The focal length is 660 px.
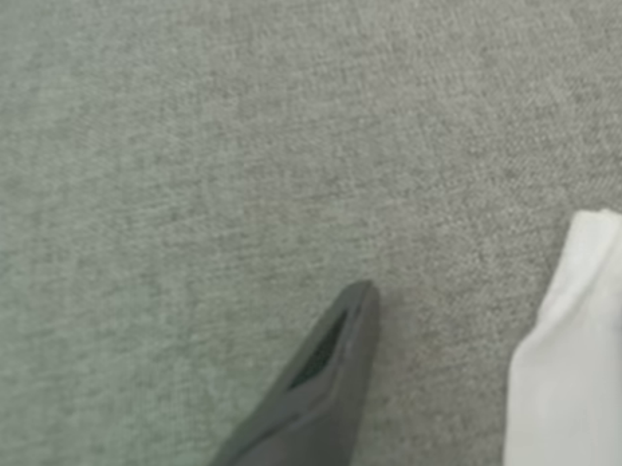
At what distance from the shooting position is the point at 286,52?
0.148 m

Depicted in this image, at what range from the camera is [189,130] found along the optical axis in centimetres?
14.4

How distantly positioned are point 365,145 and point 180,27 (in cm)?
5.2

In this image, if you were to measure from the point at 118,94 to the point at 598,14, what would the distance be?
0.103 m

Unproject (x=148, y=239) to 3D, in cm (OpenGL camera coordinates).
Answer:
(-2.9, -0.1, -13.4)

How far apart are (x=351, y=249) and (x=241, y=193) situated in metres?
0.026

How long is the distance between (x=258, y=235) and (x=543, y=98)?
0.063 m

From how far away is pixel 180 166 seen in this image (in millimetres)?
141

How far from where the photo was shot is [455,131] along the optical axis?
0.130 metres

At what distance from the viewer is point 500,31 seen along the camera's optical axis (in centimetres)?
13.8

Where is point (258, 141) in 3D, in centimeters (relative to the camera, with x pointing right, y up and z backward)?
(-1.0, 1.8, -13.9)

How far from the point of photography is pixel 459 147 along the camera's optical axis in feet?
0.421

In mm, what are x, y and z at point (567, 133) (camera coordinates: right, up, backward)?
(50, 21, -124)

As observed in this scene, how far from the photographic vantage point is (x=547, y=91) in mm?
129

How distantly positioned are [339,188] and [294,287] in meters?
0.022

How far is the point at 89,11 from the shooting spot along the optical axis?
164 mm

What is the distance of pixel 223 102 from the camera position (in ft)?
0.477
